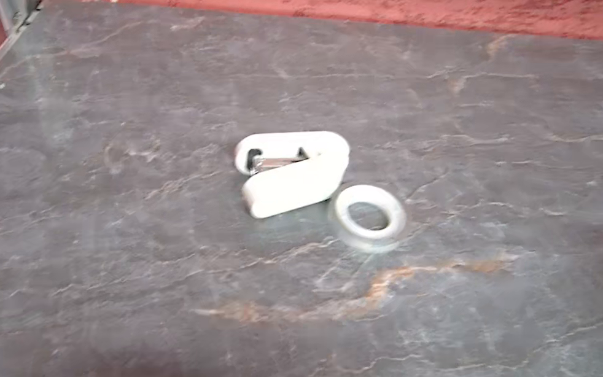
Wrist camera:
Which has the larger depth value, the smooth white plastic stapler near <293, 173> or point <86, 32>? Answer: Point <86, 32>.
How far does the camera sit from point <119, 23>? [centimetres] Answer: Approx. 37.8cm.
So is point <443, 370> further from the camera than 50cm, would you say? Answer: No.
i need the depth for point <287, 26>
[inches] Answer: Approx. 16.1in.
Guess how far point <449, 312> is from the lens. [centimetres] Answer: Approx. 23.7cm.
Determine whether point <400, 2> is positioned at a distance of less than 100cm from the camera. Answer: Yes.
